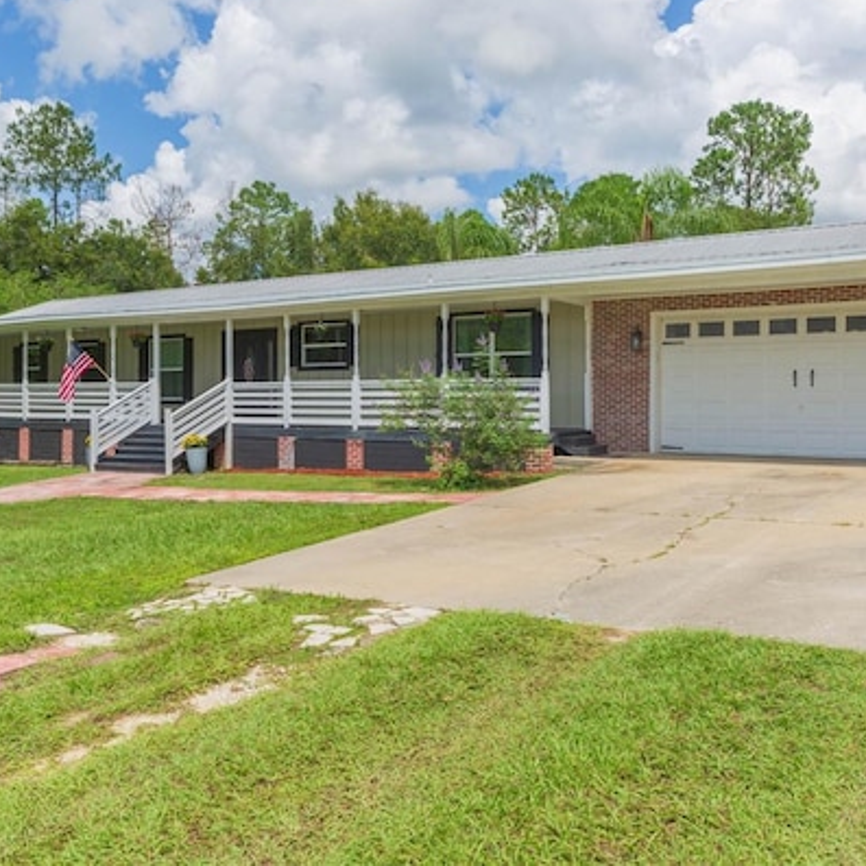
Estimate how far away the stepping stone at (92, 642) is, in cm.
457.8
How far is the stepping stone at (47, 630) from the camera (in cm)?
478.1
